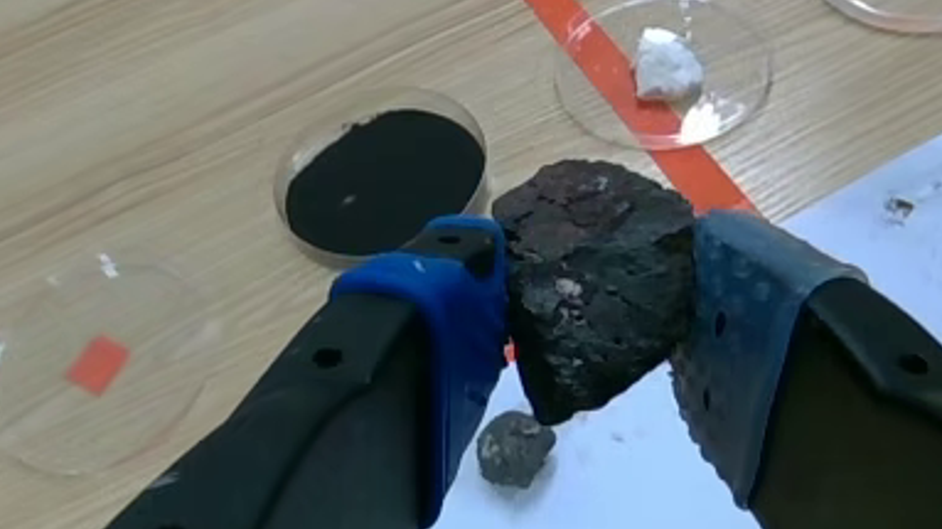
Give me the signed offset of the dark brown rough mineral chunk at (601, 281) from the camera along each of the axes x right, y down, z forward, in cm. (1.3, 0.3, 12.6)
